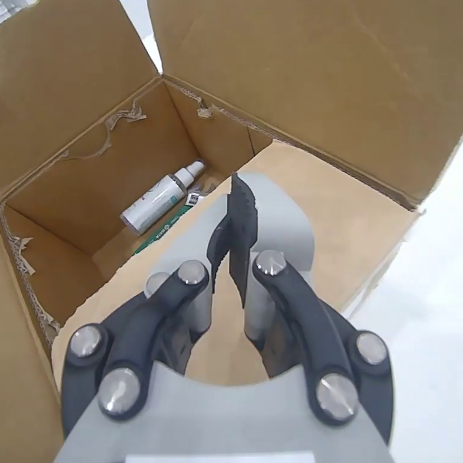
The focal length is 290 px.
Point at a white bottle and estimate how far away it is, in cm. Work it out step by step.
Pixel: (169, 190)
Opposite edges: (128, 226), (202, 161)
Span in the image = sqrt((202 - 128)^2 + (226 - 161)^2) = 98 px
True span: about 13.7 cm
Depth = focal length * true span / span in the image = 290 * 13.7 / 98 = 40.5 cm
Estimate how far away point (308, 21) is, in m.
0.167
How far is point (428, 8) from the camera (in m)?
0.119
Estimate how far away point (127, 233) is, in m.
0.421
